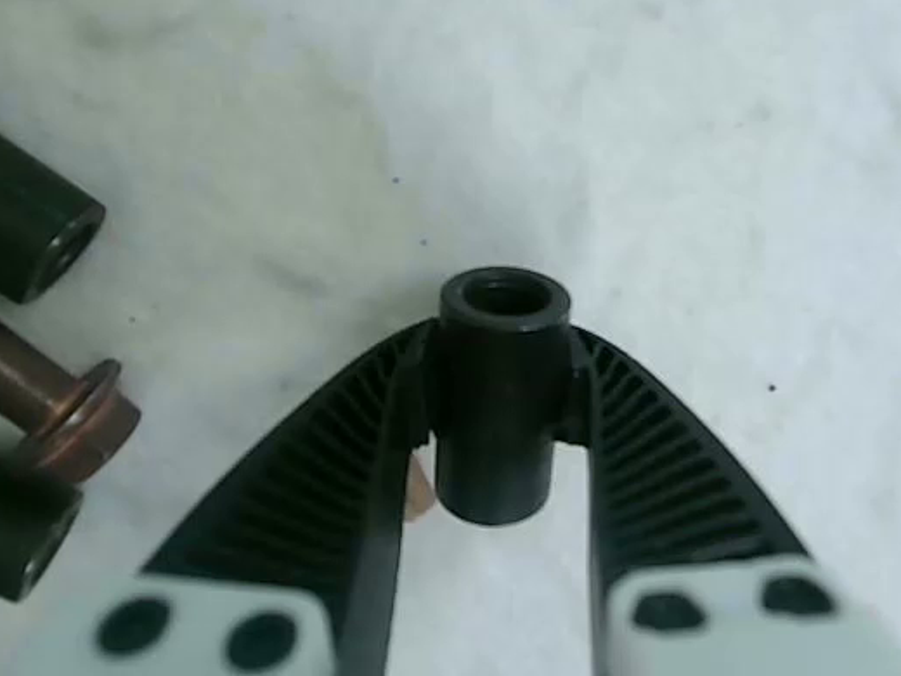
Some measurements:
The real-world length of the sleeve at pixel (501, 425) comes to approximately 4.0 cm.
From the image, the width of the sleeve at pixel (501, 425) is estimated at 2.1 cm.
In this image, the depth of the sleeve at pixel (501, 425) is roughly 11.6 cm.
